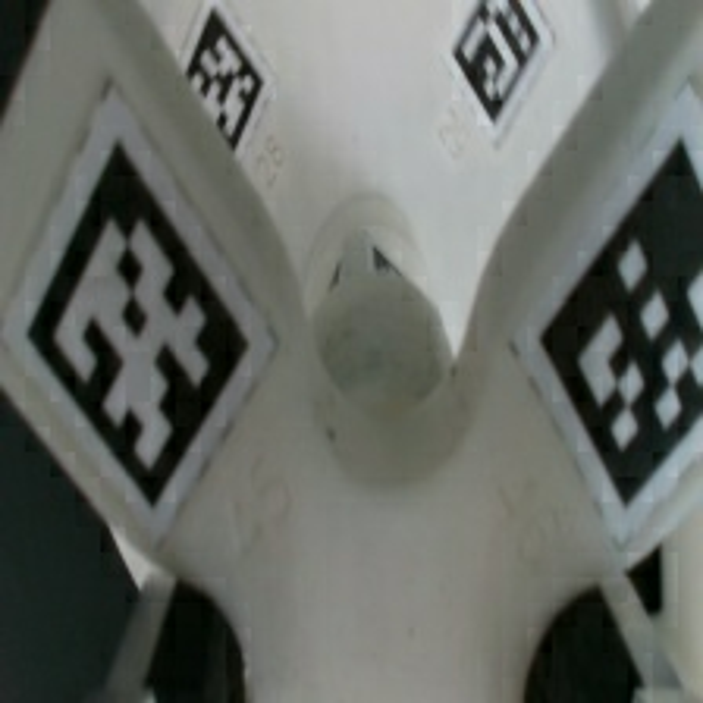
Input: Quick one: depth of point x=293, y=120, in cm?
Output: 16.3 cm
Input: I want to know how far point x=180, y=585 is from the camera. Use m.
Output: 0.073 m
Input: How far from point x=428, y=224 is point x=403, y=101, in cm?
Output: 2.4 cm
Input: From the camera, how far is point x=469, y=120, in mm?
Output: 162 mm
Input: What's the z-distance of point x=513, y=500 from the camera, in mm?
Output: 68 mm
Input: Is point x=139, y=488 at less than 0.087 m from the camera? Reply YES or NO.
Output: YES
